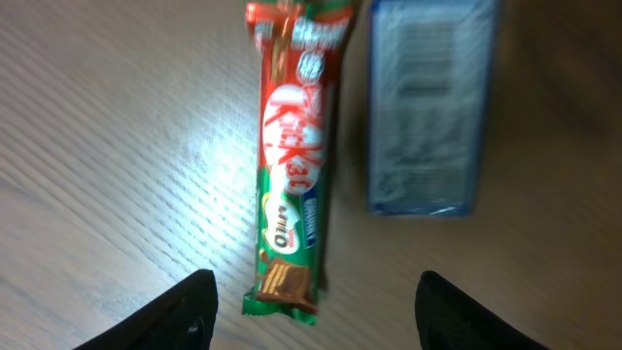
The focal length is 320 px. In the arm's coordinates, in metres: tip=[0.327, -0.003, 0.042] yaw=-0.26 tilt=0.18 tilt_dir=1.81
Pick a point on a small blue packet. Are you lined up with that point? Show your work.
Small blue packet: pixel (432, 37)
Going straight down, the gripper lands at: (319, 227)
Gap right in the image ≈ 0.037 m
Gap up in the image ≈ 0.073 m
Image right, in the arm's axes = (cos(yaw), sin(yaw)) = (cos(-0.26), sin(-0.26)) = (0.966, -0.257)
Image up, in the arm's axes = (-sin(yaw), cos(yaw)) = (0.257, 0.966)
Move = gap right × image right + gap up × image up = 0.037 × (0.966, -0.257) + 0.073 × (0.257, 0.966) = (0.055, 0.061) m
Goal = tip + move = (0.327, -0.003) + (0.055, 0.061) = (0.382, 0.058) m
Length of the move = √(0.055² + 0.061²) = 0.082 m
Lined up (within 0.02 m)? 0.082 ≥ 0.02, so no
